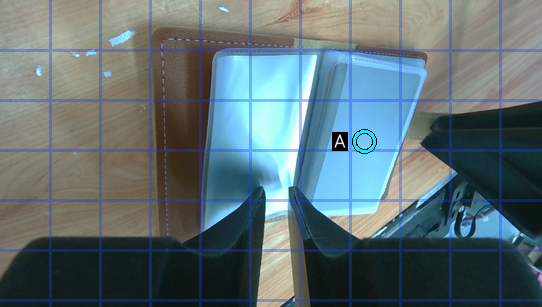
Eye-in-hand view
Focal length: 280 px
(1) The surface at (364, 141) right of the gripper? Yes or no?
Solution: Yes
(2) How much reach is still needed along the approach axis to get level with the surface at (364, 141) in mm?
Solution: 25 mm
